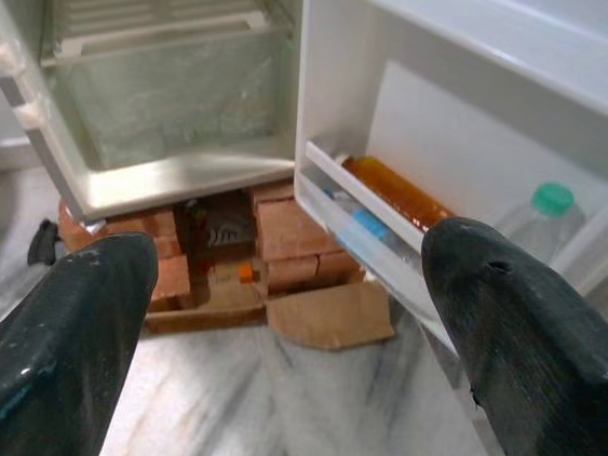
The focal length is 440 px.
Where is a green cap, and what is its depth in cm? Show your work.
Position in the image: (542, 206)
Edge pixels: (545, 214), (560, 184)
Apparent span = √((560 − 545)² + (214 − 184)²) = 34 px
Actual span ≈ 2.9 cm
Depth = focal length × actual span ÷ apparent span = 440 × 2.9 ÷ 34 = 37.5 cm
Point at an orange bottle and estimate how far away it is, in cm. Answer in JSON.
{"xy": [399, 193], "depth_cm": 57.7}
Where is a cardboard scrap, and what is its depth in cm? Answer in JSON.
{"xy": [327, 316], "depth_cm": 83.2}
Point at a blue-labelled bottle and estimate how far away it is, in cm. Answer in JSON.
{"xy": [361, 225], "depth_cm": 55.8}
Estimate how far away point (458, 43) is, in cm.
35.4
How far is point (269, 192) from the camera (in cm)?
83.6
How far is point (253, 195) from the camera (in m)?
0.836
